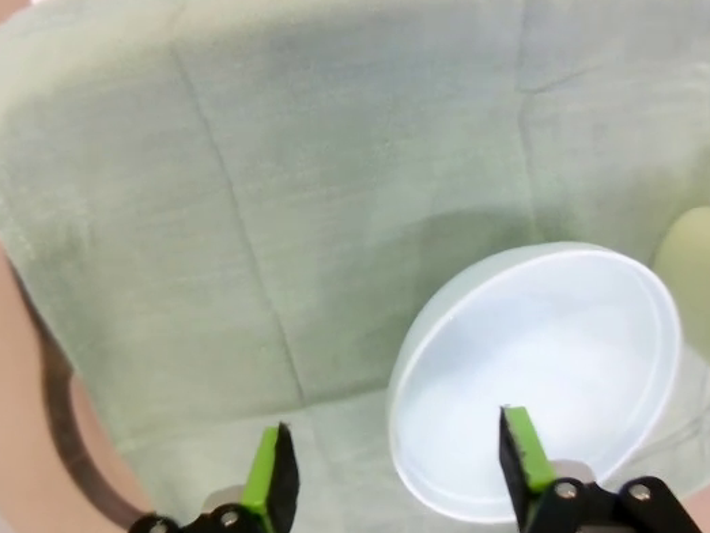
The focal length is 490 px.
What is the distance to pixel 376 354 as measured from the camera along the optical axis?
0.659 feet

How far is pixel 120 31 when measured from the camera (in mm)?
141

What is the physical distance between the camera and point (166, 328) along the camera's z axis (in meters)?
0.18

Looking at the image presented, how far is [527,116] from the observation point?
0.604 ft

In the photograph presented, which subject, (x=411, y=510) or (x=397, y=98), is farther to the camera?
(x=411, y=510)

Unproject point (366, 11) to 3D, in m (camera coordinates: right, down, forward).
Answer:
(0.004, -0.090, 0.158)

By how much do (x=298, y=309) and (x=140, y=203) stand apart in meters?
0.07

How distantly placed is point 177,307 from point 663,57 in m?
0.24

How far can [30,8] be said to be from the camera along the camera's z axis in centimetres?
12.8

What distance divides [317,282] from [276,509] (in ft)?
0.31

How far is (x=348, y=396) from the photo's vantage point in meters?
0.20

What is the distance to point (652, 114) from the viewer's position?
0.20 meters

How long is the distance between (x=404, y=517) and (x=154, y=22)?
0.26 m

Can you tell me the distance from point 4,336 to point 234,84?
0.14 meters

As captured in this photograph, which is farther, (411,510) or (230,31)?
(411,510)

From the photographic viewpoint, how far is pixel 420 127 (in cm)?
17.5

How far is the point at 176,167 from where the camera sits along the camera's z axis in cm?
16.0

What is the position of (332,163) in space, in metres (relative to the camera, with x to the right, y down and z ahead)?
(-0.008, -0.036, 0.171)

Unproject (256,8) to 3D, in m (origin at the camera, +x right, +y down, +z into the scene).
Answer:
(-0.033, -0.087, 0.150)

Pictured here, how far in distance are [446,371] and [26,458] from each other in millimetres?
195
